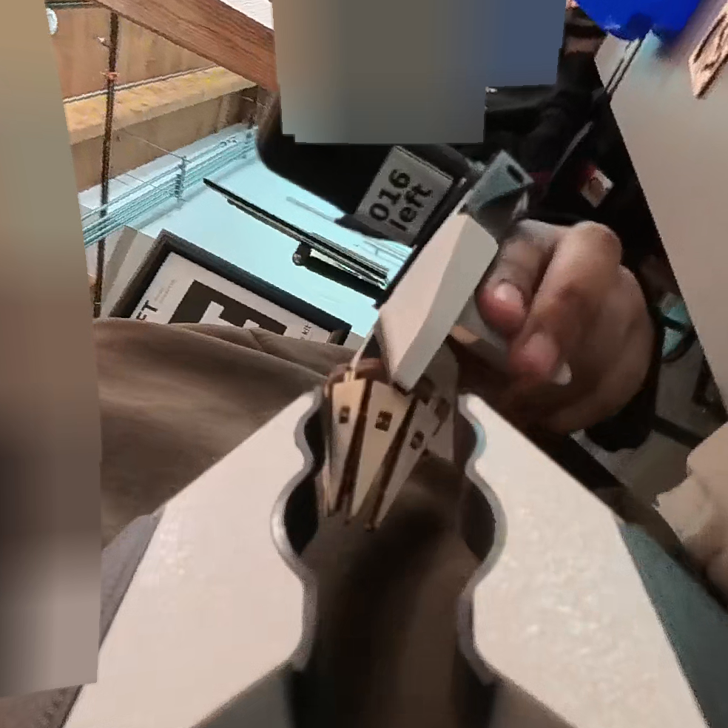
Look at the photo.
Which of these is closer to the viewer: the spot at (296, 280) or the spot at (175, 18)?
the spot at (175, 18)
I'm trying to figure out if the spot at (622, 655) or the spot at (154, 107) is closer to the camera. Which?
the spot at (622, 655)
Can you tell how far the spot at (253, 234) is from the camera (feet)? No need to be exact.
~17 feet
